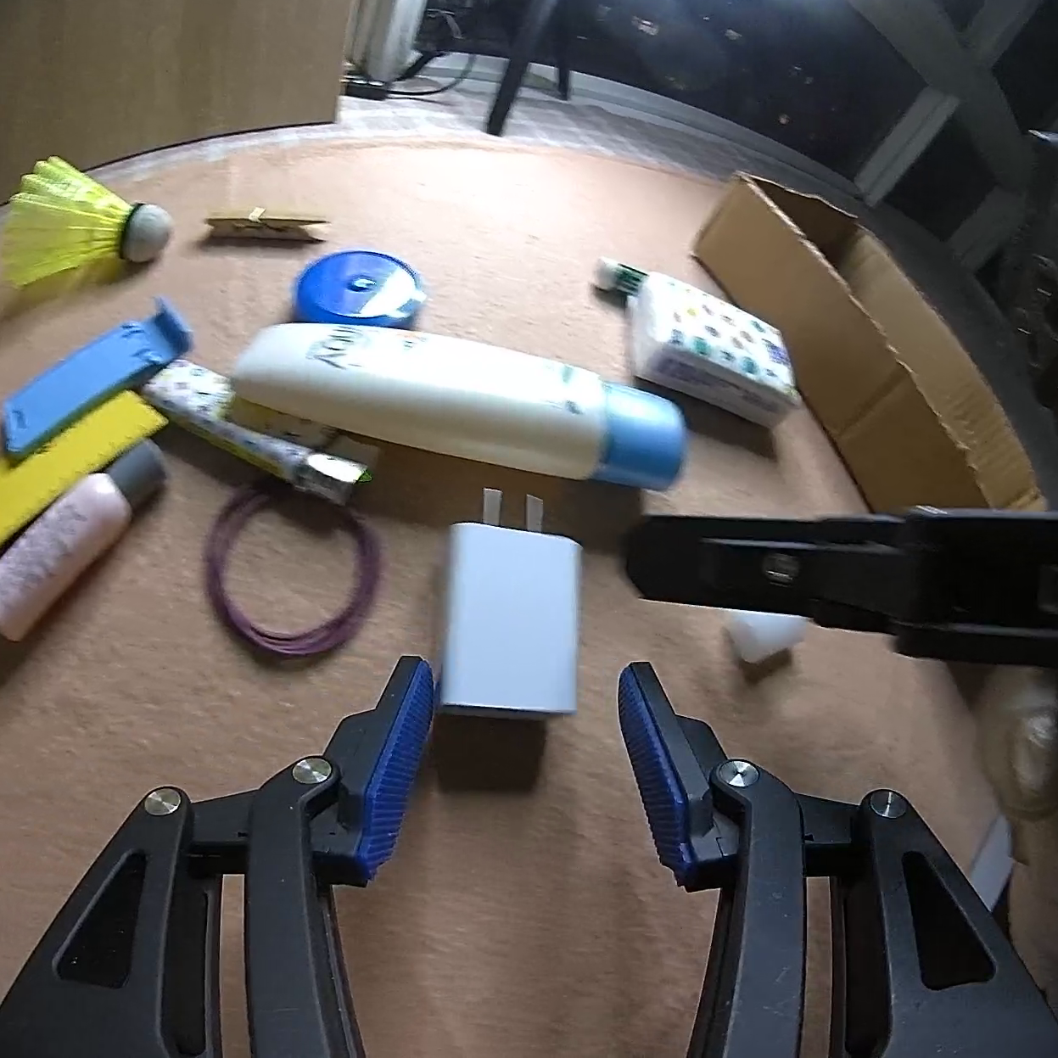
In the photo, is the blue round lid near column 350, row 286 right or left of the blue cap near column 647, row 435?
left
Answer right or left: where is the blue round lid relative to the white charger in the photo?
left
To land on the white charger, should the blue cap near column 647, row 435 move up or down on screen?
down
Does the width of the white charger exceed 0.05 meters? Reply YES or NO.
NO
